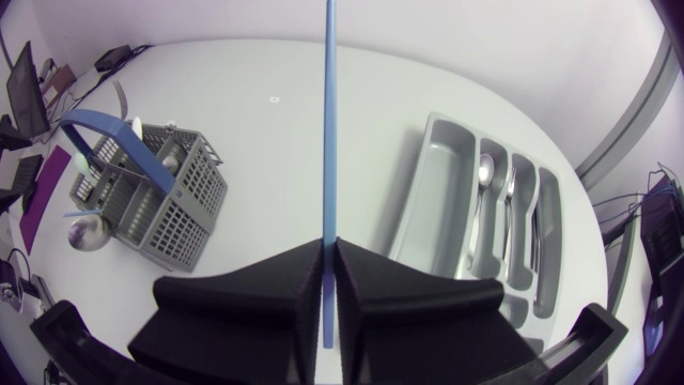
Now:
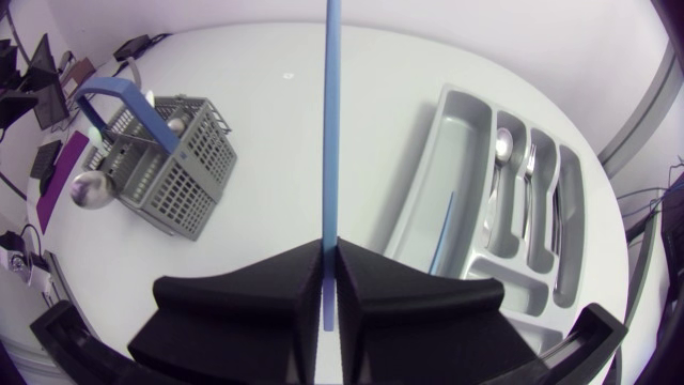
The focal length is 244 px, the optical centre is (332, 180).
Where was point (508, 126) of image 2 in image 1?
[490, 152]
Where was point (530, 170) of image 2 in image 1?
[510, 193]
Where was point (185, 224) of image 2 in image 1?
[182, 258]
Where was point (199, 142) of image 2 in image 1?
[193, 178]
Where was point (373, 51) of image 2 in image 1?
[358, 74]
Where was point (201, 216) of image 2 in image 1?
[196, 248]
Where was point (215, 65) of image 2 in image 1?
[199, 84]
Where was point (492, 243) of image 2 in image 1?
[474, 266]
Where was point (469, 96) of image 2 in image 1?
[455, 125]
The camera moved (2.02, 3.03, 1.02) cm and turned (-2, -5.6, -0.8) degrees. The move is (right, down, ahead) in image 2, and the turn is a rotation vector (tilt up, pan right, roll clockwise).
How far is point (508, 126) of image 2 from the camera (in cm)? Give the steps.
Match in image 1: (490, 152)
Lens distortion: too large to triangulate
Depth by eye ≈ 30.7 cm
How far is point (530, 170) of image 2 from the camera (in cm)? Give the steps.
Match in image 1: (510, 193)
Lens distortion: too large to triangulate
Depth by eye ≈ 29.1 cm
